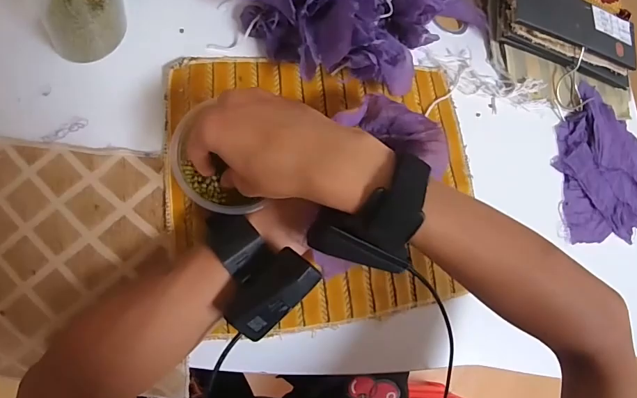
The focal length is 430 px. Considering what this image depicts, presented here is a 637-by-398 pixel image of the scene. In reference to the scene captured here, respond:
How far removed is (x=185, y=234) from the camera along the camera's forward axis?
34.8 centimetres

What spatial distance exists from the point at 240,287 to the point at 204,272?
0.097 feet

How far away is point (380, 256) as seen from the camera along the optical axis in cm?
29.9

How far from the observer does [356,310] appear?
37.6 cm

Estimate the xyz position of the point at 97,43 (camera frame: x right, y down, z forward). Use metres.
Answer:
(-0.204, -0.135, 0.333)

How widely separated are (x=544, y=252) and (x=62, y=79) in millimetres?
430

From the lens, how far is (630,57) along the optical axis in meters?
0.493

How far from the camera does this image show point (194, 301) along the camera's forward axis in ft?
0.992

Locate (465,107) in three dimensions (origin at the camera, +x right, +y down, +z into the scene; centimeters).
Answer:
(16.9, -10.1, 46.1)

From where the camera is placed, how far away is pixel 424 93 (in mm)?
447

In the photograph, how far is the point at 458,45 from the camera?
0.476 metres

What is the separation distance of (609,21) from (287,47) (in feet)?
1.553

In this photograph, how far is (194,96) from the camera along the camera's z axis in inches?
14.72

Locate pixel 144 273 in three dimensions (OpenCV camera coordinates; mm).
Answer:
(-142, 66, 330)

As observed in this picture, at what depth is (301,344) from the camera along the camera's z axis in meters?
0.360

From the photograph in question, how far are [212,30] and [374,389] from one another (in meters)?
0.526
